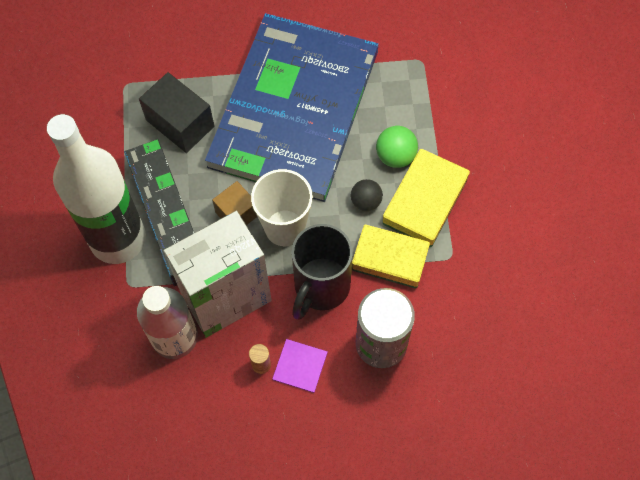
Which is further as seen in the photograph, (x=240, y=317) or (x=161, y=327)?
(x=240, y=317)

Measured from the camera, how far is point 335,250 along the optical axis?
1270mm

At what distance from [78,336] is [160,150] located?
26.8 cm

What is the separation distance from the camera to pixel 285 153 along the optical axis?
134.7 centimetres

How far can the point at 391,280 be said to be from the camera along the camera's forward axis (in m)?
1.295

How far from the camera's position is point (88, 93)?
1413 mm

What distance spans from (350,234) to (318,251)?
64 mm

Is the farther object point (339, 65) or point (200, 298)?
point (339, 65)

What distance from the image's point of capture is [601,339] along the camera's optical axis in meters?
1.268

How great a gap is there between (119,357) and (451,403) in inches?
16.62

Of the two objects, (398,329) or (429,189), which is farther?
(429,189)

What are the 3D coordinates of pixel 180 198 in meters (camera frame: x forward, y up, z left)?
(1.306, 0.054, 0.183)

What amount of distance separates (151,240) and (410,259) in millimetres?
344

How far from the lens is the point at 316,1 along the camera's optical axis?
1.470 m

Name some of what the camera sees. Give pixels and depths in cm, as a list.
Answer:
- ball (366, 195): 130.3 cm
- block (235, 202): 129.9 cm

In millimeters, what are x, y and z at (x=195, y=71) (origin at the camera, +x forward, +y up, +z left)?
(1426, 241, 178)

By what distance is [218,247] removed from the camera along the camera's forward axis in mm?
1144

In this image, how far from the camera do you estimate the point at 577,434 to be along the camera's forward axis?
122.2cm
